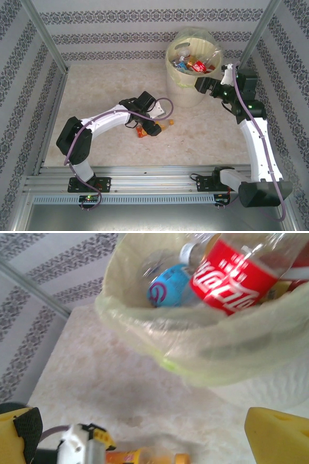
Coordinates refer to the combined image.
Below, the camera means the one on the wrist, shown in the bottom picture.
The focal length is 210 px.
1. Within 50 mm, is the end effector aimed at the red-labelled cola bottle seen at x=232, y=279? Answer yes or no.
no
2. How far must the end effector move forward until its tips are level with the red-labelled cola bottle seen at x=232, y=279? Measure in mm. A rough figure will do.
roughly 98 mm
